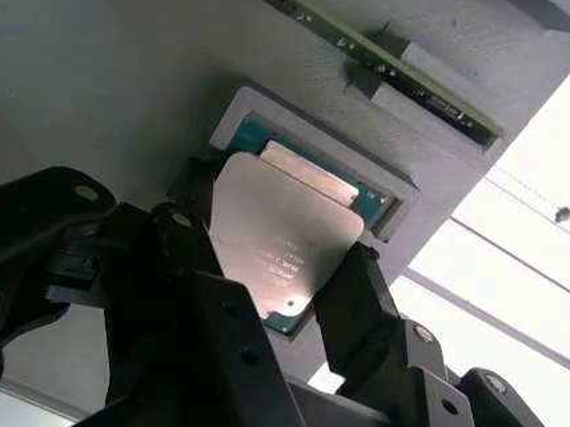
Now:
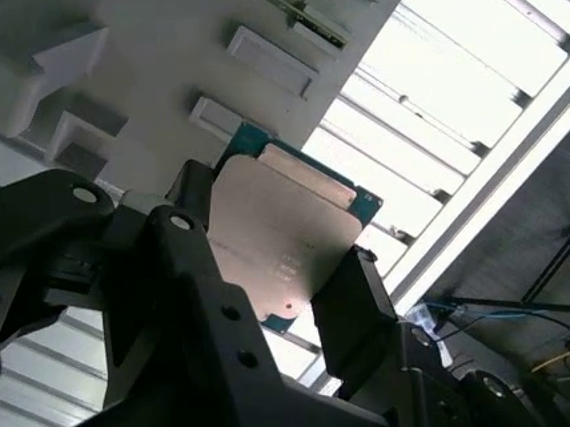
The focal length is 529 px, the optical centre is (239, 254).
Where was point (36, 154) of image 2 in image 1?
out of view
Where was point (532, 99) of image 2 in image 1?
out of view
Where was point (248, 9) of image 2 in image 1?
[257, 45]
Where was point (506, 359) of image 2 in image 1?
hidden
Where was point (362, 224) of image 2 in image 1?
moved
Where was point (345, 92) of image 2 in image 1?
[456, 210]
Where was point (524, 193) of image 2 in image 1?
hidden
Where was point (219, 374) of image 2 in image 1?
on the gripper
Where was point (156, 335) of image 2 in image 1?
on the gripper
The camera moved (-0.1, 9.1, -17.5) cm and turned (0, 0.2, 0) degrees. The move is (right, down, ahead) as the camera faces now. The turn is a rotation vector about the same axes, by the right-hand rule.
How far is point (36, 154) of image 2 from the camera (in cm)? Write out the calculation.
Same point in image 1: out of view, so can't triangulate
Estimated depth ≈ 36.3 cm
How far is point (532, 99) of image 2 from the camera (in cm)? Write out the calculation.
Same point in image 1: out of view, so can't triangulate
Estimated depth ≈ 34.3 cm
